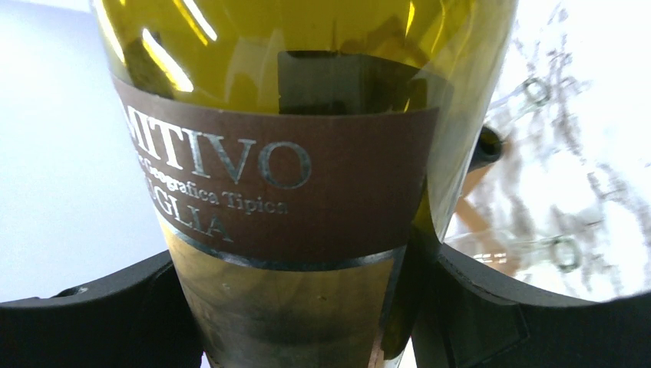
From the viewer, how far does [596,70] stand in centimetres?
32.3

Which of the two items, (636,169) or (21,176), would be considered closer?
(636,169)

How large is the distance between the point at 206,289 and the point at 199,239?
1.5 centimetres

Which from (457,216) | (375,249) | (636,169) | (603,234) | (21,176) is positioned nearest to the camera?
(375,249)

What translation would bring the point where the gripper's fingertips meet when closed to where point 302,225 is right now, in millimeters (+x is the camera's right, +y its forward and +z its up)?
(3, -94, 13)

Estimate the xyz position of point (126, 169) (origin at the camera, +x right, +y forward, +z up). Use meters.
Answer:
(-0.388, 0.632, 0.035)

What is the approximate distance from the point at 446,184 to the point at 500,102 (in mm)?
453

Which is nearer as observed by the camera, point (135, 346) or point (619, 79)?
point (135, 346)

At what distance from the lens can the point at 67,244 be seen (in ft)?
1.862

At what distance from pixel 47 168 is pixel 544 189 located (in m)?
0.787

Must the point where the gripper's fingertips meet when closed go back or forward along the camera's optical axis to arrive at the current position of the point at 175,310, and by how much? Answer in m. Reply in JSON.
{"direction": "back", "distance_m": 0.055}

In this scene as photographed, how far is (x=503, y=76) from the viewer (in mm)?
447

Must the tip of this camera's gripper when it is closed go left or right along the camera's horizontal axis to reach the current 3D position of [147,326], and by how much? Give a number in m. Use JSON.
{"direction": "left", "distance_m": 0.036}

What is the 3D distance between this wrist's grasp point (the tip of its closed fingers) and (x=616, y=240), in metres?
0.301

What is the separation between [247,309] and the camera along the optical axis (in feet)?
0.224

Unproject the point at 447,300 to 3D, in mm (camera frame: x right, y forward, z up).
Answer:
(33, 92, -31)

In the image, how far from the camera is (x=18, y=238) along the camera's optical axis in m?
0.548

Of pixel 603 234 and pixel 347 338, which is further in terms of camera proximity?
pixel 603 234

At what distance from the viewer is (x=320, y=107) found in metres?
0.047

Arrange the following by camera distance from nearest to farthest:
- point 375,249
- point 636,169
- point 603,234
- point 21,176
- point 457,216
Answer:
point 375,249 → point 636,169 → point 603,234 → point 457,216 → point 21,176

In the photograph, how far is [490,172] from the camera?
45.8 cm

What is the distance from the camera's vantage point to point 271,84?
45 mm

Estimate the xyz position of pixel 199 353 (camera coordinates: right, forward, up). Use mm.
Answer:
(-43, 111, -56)

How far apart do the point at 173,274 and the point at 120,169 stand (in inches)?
25.44

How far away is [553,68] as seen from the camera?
0.370m

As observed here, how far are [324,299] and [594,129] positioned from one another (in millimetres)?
371
